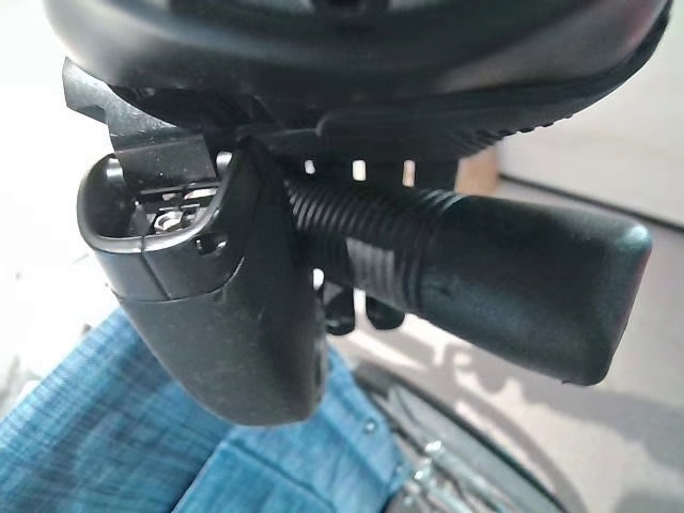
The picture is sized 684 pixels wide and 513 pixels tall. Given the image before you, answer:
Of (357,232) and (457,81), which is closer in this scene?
(457,81)

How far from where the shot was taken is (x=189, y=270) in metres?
0.062

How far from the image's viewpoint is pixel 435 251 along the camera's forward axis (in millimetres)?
67

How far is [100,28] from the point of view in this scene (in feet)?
0.156

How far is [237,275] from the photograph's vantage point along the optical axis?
65 mm

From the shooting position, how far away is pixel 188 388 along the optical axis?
0.085 meters

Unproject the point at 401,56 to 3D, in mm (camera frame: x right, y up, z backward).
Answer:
(9, 31, -47)

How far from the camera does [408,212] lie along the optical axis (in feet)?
0.238

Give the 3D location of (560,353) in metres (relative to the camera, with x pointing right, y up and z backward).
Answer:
(0.039, -0.015, -0.058)

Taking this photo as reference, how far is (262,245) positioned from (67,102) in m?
0.043

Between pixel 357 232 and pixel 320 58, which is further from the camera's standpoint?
pixel 357 232

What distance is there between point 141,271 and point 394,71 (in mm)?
57

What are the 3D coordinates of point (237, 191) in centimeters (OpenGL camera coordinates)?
(-2.0, 1.5, -6.3)

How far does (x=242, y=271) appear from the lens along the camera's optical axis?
0.066m

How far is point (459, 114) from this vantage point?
55 millimetres

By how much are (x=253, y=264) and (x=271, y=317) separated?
15 mm

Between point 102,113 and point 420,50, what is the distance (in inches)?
2.26

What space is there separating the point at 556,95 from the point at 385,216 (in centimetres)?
3.7

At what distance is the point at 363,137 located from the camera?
0.061m

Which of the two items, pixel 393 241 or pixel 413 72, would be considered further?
pixel 393 241
